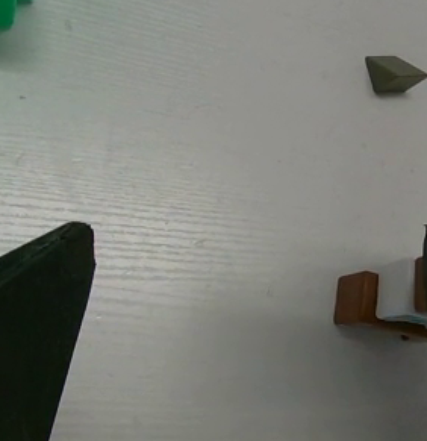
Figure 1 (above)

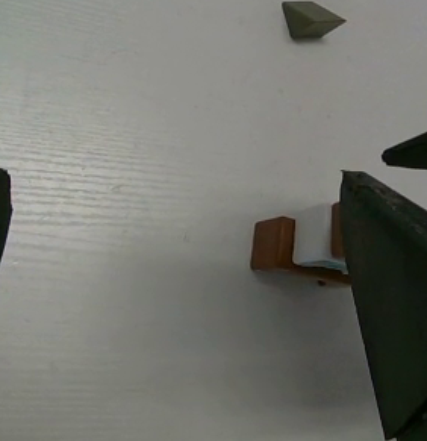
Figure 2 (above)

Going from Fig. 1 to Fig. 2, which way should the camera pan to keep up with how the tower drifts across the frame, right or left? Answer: left
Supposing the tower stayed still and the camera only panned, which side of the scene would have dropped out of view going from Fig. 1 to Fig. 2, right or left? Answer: left
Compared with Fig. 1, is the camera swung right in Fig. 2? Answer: yes
